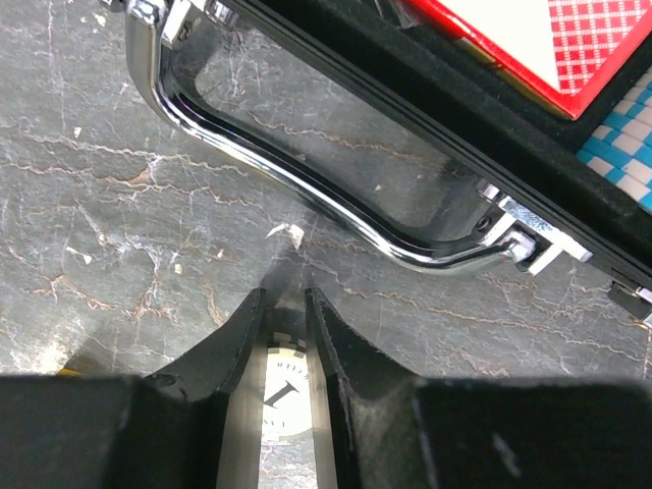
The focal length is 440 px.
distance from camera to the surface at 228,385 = 6.8 centimetres.
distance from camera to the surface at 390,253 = 14.0 centimetres.
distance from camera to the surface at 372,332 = 15.9 centimetres.
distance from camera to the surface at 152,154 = 13.3 centimetres.
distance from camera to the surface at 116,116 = 12.8 centimetres.
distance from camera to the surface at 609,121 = 10.8 centimetres.
